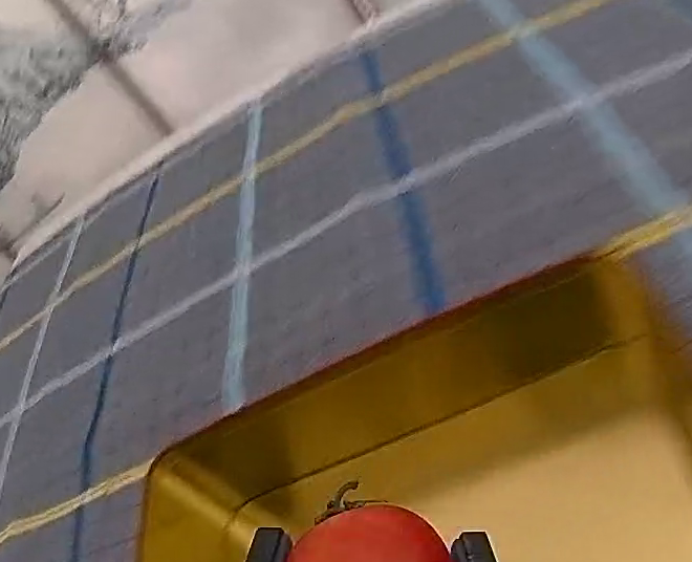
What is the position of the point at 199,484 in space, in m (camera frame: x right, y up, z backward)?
(-0.054, -0.073, -0.221)

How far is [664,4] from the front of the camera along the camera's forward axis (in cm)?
33.7

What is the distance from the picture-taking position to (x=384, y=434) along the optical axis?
8.63 inches

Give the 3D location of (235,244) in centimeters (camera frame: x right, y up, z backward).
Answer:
(-6.6, 2.2, -38.3)

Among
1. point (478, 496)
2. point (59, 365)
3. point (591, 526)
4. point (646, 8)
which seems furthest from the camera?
point (59, 365)

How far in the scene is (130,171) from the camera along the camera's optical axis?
59.9cm

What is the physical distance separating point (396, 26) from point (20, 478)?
432mm

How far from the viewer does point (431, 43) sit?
0.442m

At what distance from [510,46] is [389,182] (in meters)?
0.134

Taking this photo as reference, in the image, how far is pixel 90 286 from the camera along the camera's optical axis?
466 millimetres

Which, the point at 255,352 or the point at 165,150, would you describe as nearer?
the point at 255,352

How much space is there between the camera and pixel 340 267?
315 mm

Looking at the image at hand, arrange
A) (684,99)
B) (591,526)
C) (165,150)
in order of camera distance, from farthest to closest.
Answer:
(165,150) → (684,99) → (591,526)

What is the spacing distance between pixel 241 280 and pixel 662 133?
23.0cm

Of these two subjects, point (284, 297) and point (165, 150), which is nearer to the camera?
point (284, 297)

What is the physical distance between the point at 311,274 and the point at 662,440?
0.193m

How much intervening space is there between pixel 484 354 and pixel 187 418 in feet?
0.534

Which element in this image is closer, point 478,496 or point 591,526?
point 591,526

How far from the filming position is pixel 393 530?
96mm

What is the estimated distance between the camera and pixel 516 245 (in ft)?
0.862

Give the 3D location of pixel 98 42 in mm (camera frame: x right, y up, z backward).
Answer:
(-430, 430, -1020)

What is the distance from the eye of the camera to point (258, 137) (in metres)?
0.479

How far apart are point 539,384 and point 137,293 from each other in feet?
0.955
